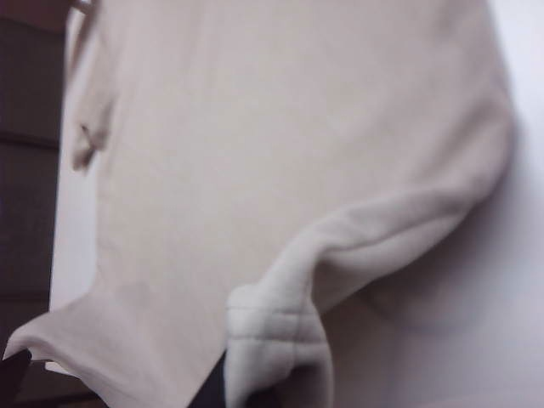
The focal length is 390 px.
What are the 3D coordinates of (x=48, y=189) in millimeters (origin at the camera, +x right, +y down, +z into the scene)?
(-1820, -109, 3103)

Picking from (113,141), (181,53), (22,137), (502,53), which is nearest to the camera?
(502,53)

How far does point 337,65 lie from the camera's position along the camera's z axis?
18.7cm

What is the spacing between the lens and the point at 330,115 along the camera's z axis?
18.6 centimetres

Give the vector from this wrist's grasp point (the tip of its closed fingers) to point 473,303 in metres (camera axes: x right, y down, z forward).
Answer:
(0.075, -0.003, 0.035)

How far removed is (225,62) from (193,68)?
5.3 cm

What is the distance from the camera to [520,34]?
0.403ft

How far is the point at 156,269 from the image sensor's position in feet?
1.125

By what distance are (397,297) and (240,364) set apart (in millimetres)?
88

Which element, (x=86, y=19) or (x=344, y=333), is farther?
(x=86, y=19)

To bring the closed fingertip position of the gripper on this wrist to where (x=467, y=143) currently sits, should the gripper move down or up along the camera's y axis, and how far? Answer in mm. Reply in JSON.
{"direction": "up", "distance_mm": 58}

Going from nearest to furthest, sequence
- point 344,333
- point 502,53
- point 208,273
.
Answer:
point 502,53 < point 344,333 < point 208,273

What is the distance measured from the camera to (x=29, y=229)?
2.931 m

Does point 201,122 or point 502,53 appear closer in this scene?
point 502,53

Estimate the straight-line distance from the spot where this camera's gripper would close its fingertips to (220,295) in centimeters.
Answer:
16.7

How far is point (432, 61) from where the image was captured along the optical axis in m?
0.147

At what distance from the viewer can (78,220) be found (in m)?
0.630

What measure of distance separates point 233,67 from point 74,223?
0.510 m

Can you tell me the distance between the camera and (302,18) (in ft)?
0.695

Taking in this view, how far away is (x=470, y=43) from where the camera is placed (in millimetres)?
136

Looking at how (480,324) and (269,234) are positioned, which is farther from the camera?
(269,234)

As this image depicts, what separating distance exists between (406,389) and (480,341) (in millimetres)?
37

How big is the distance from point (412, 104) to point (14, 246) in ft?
11.026

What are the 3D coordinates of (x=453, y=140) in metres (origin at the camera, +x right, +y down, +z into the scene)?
(0.064, -0.023, 0.142)

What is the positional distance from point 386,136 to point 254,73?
0.381ft

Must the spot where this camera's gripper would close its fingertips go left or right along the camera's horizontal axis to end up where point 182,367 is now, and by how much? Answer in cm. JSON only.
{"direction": "left", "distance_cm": 6.1}

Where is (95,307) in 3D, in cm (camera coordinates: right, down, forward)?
(-19.9, 11.5, 42.7)
